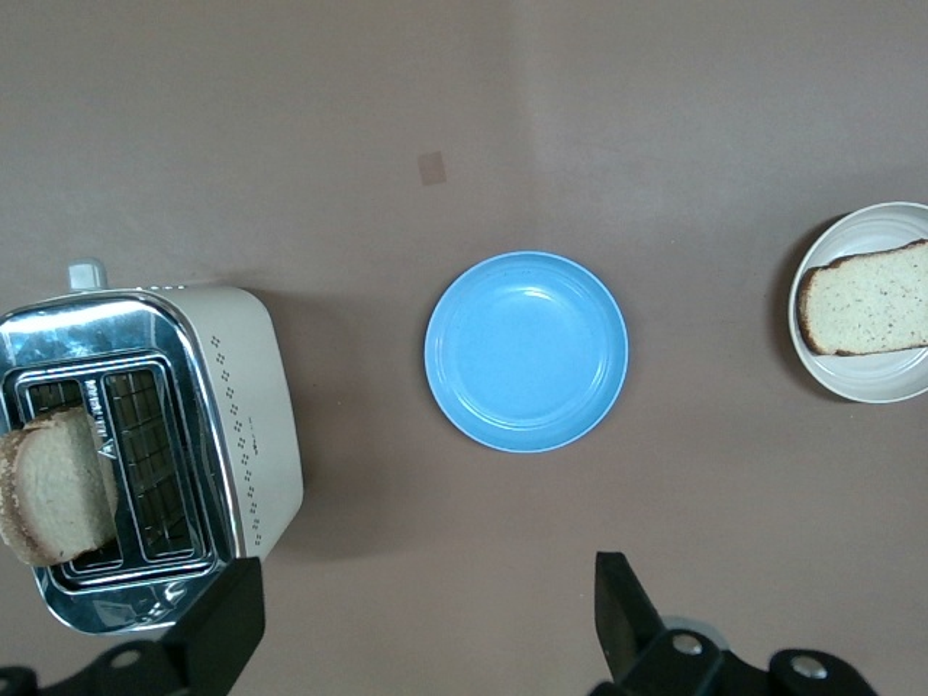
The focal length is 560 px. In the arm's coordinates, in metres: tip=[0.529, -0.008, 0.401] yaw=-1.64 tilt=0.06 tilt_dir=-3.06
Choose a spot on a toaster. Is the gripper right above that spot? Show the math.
Toaster: at (248, 421)
Going straight down, the gripper lands at: (454, 357)
Offset right in the picture ~ -0.162 m
Offset up in the picture ~ -0.030 m
Picture right, in the arm's axes = (cos(yaw), sin(yaw)) = (cos(-1.64), sin(-1.64)) = (-0.069, -0.998)
Picture up, in the arm's axes = (-sin(yaw), cos(yaw)) = (0.998, -0.069)
Move = offset right * picture right + offset up * picture up = -0.162 * (-0.069, -0.998) + (-0.030) * (0.998, -0.069) = (-0.019, 0.164) m
Target = tip + move = (0.529, -0.008) + (-0.019, 0.164) = (0.510, 0.156) m
Length of the move = sqrt((-0.019)**2 + 0.164**2) = 0.165 m
Lined up (within 0.02 m)? 0.165 >= 0.02, so no
